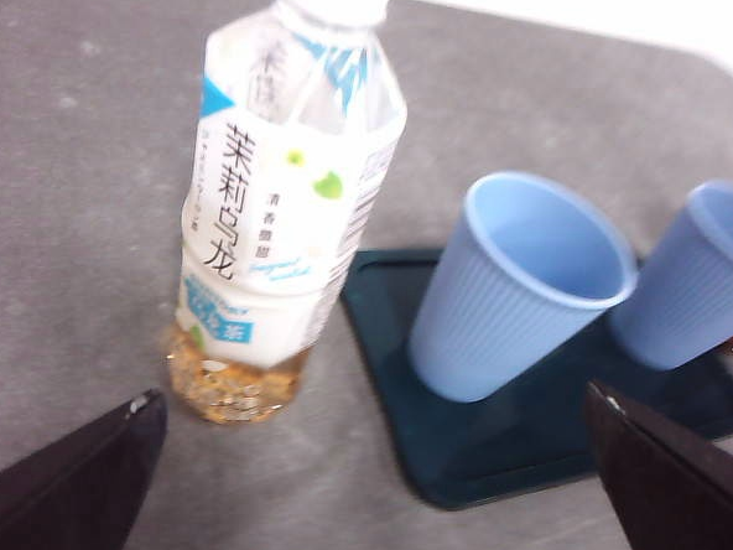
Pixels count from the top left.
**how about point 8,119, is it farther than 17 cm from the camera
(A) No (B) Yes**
(B) Yes

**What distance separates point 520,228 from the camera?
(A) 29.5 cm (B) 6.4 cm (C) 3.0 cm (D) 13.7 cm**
(A) 29.5 cm

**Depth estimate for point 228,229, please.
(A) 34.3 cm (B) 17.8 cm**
(B) 17.8 cm

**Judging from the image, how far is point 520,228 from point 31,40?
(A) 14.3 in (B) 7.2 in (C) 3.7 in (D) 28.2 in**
(A) 14.3 in

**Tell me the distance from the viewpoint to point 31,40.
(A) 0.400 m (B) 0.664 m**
(A) 0.400 m

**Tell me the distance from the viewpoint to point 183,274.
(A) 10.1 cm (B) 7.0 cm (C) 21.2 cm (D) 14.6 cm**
(C) 21.2 cm

